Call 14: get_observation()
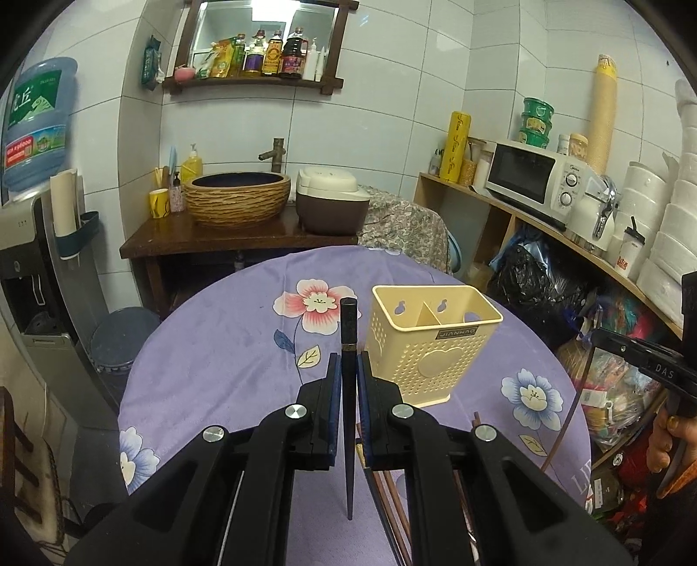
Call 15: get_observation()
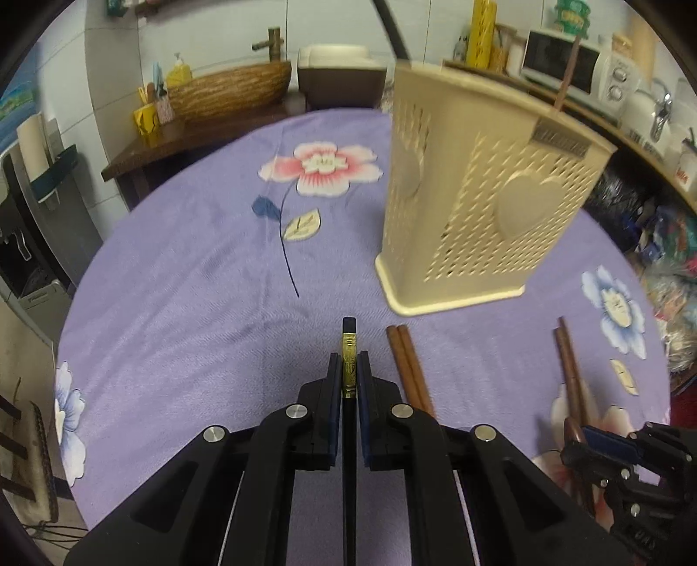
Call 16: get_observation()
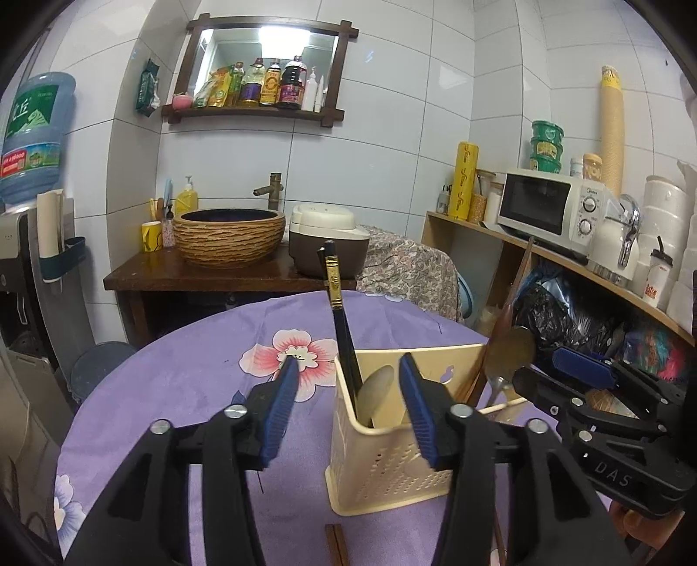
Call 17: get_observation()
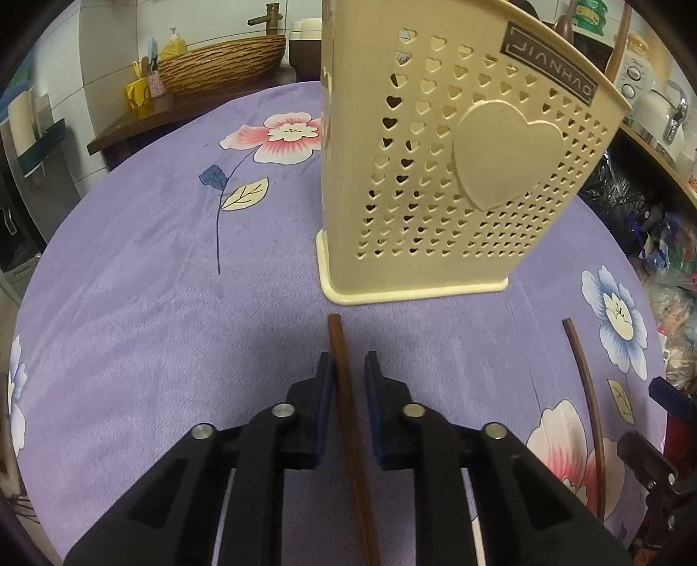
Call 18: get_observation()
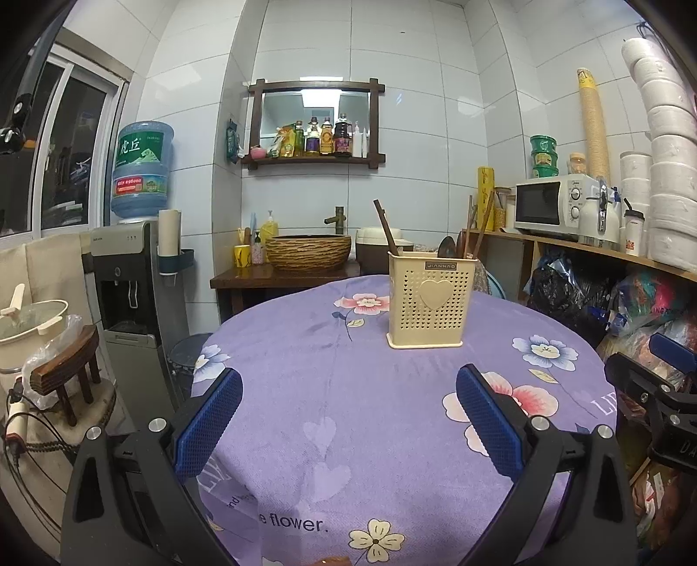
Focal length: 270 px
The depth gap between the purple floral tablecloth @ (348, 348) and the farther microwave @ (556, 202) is 36.7 centimetres.
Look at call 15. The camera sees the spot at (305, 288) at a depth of 19.7 centimetres.
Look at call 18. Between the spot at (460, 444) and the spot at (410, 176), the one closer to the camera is the spot at (460, 444).
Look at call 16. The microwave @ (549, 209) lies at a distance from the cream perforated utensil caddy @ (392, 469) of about 92.9 centimetres.
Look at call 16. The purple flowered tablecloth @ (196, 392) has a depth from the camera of 28.7 centimetres.
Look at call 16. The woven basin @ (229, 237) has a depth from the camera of 64.9 centimetres.
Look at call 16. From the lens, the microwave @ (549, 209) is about 68.5 centimetres away.
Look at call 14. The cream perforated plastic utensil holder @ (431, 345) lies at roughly 24.8 centimetres from the camera.
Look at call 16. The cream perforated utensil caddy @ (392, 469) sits 14.8 centimetres from the camera.
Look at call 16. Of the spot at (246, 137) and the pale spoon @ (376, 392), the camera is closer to the pale spoon @ (376, 392).
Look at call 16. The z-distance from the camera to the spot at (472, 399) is 20.5 centimetres.
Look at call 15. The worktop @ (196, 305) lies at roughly 18.1 centimetres from the camera.
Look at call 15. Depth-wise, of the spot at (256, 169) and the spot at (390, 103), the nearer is the spot at (256, 169).
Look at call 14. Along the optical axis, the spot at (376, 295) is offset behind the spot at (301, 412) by 19.1 centimetres.
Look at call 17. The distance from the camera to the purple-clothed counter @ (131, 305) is 13.0 centimetres.
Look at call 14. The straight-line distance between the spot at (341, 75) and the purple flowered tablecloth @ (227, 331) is 114.2 centimetres.
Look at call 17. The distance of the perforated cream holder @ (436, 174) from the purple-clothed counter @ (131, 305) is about 18.4 centimetres.
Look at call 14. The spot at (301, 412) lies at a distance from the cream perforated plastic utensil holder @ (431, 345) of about 19.8 centimetres.
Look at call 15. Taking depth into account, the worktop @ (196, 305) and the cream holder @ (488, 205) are 20.5 centimetres apart.
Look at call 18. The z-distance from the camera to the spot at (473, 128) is 131.5 centimetres.
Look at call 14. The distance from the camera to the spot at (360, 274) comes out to 59.9 centimetres.
